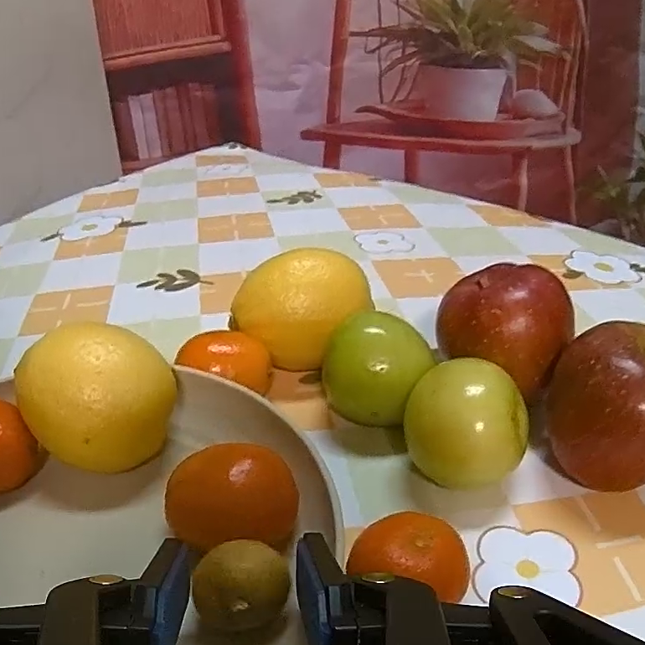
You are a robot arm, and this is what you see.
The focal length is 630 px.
Imagine someone sliding the lemon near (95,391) over to the tangerine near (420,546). Right or left, in the image?
right
quick one: in the image, would the tangerine go down or up to get to the lemon?
up
Is the lemon more than 10 centimeters wide?
nope
